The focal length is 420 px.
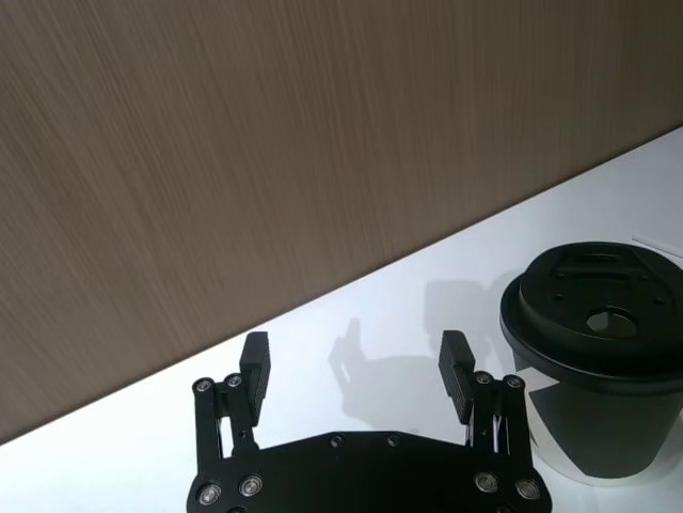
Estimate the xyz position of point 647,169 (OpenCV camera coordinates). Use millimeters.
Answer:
(382, -111, 517)

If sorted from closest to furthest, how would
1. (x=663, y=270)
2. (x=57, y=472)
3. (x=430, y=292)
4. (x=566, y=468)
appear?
(x=663, y=270) < (x=566, y=468) < (x=57, y=472) < (x=430, y=292)

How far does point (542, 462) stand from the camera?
0.23 m

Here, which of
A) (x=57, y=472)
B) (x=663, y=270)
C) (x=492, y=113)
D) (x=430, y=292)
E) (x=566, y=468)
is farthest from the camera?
(x=492, y=113)

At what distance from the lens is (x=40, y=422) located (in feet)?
1.13

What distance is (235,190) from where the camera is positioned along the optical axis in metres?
0.34

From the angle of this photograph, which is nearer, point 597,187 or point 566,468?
point 566,468

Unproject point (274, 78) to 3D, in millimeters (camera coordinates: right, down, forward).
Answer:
(-51, -139, 323)

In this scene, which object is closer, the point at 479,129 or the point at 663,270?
the point at 663,270

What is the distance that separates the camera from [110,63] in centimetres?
27.1

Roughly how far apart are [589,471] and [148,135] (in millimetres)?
344

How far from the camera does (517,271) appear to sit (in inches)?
15.46

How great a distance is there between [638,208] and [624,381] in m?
0.36

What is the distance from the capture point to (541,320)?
180mm

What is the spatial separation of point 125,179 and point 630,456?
0.35 metres

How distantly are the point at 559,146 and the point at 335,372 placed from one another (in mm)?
392

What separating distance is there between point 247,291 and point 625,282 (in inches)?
11.59

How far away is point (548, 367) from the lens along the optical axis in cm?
17.6

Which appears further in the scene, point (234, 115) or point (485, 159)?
point (485, 159)

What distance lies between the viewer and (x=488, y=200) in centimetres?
48.7

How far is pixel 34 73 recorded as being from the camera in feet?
0.84

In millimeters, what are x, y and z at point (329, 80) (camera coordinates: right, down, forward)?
(-9, -146, 343)

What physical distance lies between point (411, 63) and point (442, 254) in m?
0.19
